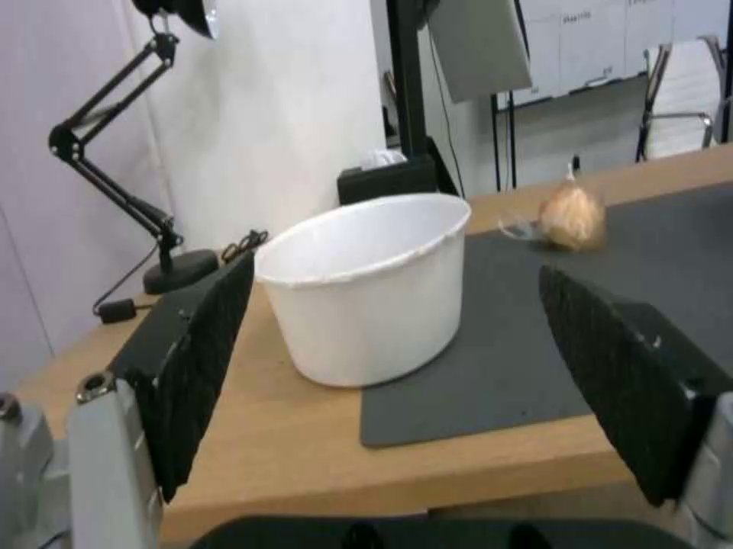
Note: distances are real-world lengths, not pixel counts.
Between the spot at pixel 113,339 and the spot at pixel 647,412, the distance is 26.3 inches.
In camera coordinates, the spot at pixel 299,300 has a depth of 12.5 inches.
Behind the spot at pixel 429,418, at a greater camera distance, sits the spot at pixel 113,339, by 10.7 inches.
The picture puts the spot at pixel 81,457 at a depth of 2.4 inches.
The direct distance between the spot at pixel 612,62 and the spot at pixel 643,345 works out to 133.6 inches.
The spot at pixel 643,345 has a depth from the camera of 3.2 inches.
